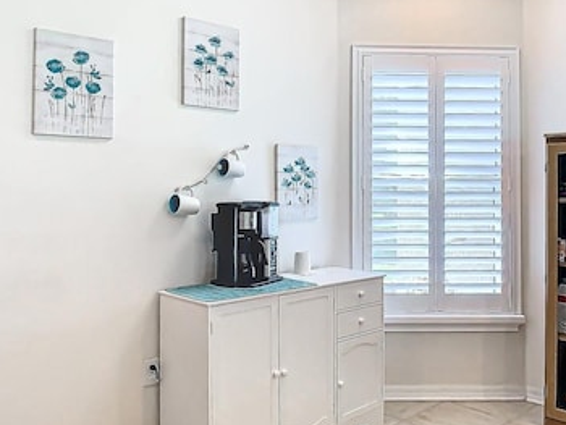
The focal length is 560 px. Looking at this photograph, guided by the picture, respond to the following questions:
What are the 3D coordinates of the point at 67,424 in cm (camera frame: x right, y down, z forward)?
(-91, 91, 255)

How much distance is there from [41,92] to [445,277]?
241 cm

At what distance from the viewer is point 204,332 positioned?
2460mm

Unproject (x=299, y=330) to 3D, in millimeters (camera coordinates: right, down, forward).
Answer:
(92, 576, 2754)

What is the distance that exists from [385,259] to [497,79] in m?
1.33

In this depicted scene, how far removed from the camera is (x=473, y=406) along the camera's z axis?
3.35m

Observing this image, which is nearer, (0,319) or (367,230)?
(0,319)

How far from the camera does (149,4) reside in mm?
2755

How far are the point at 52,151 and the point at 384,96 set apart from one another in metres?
1.94

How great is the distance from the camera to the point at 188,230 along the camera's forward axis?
2.90 m

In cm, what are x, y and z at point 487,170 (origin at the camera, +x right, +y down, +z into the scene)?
(128, -26, 336)

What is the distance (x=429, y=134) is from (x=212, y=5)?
4.86 ft

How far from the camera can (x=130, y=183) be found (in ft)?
8.87

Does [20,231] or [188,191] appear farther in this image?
[188,191]

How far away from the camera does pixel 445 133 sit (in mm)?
3390

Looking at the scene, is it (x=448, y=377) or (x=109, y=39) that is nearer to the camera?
(x=109, y=39)

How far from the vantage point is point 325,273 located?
10.5ft

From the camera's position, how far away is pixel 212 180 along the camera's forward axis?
9.81ft

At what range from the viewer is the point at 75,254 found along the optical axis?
2554 mm

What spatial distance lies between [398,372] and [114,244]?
1.94 m

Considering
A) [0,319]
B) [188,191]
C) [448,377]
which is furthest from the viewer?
[448,377]

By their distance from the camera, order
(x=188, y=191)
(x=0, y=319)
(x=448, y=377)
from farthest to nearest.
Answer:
1. (x=448, y=377)
2. (x=188, y=191)
3. (x=0, y=319)

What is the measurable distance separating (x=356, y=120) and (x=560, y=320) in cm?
169
